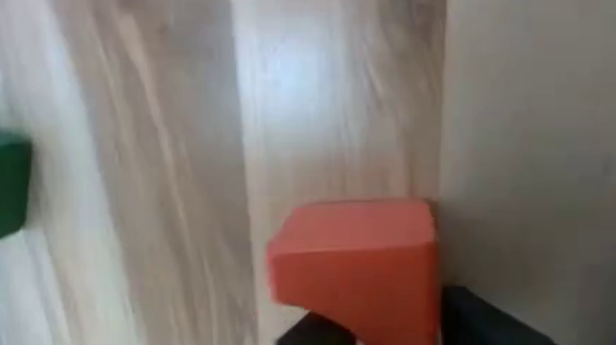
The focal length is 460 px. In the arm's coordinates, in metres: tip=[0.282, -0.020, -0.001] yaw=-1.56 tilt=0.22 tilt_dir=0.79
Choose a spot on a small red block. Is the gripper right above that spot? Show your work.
Small red block: pixel (357, 259)
Going straight down, the gripper lands at: (397, 308)
Error right in the image ≈ -0.004 m
Error up in the image ≈ 0.020 m
Image right, in the arm's axes = (cos(yaw), sin(yaw)) = (cos(-1.56), sin(-1.56)) = (0.011, -1.000)
Image up, in the arm's axes = (-sin(yaw), cos(yaw)) = (1.000, 0.011)
Move = error right × image right + error up × image up = -0.004 × (0.011, -1.000) + 0.020 × (1.000, 0.011) = (0.020, 0.004) m
New position = tip + move = (0.282, -0.020) + (0.020, 0.004) = (0.302, -0.016) m
Distance to move = √(0.020² + 0.004²) = 0.02040 m
Lined up (within 0.02 m)? 0.02040 ≥ 0.02, so no
